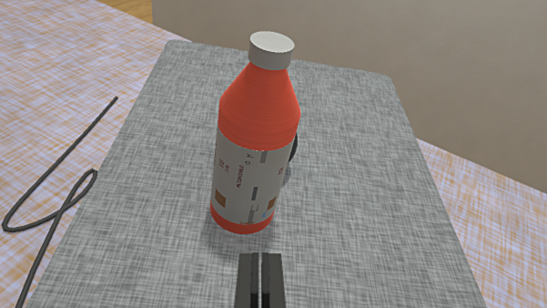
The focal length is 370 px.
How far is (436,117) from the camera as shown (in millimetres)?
819

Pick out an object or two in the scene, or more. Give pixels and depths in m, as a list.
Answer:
- bottle [254, 137]: 0.261 m

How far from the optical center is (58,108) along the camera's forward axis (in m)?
0.421

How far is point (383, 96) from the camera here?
571 millimetres

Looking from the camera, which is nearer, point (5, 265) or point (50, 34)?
point (5, 265)

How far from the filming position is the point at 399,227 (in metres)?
0.378

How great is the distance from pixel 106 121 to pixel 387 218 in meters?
0.328

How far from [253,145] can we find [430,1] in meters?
0.607

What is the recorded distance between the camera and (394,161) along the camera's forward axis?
0.456m

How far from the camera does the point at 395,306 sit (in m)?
0.312

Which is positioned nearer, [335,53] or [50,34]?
[50,34]

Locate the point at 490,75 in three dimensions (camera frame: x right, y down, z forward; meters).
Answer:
(0.423, -0.154, 0.724)

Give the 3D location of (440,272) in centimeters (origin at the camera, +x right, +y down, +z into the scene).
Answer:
(15.6, 11.1, 34.6)

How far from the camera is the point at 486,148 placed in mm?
806

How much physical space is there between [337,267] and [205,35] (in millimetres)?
824

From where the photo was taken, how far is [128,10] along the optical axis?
7.215 feet

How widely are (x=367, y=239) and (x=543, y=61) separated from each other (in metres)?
0.563

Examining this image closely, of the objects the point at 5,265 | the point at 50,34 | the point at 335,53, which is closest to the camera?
the point at 5,265
